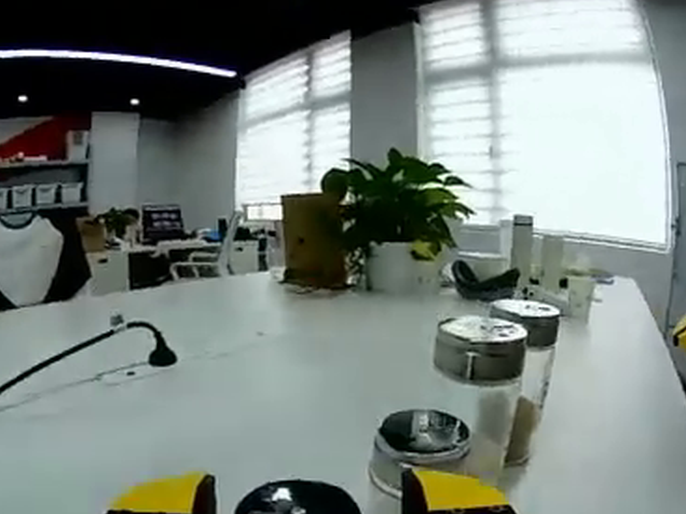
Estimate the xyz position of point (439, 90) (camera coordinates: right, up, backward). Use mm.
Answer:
(696, 1205, -2587)

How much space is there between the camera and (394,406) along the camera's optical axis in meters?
0.364

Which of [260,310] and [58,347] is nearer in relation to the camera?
[58,347]

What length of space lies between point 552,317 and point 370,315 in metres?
0.512

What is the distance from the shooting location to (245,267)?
3108 millimetres

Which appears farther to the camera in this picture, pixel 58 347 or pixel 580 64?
pixel 580 64

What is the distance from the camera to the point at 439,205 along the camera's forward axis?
935 mm

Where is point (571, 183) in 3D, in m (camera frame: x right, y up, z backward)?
(1.368, 0.473, -2.045)

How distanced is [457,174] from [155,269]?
92.66 inches

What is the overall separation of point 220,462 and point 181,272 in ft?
8.253

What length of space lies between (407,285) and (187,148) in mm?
4923

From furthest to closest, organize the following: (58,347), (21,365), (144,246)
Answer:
(144,246)
(58,347)
(21,365)

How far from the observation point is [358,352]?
522 mm

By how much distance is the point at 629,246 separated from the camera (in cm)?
180.0

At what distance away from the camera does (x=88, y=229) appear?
239.9 centimetres

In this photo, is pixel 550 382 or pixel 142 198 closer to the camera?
pixel 550 382

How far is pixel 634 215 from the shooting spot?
1794 millimetres

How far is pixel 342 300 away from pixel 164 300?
0.412m

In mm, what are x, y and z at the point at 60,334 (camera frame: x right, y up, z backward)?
(-485, -120, -538)

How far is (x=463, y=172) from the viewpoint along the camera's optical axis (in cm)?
252.6

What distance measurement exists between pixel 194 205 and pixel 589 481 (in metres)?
5.210

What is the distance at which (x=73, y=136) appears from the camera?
3.847 m

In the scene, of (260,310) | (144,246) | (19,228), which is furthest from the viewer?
(144,246)
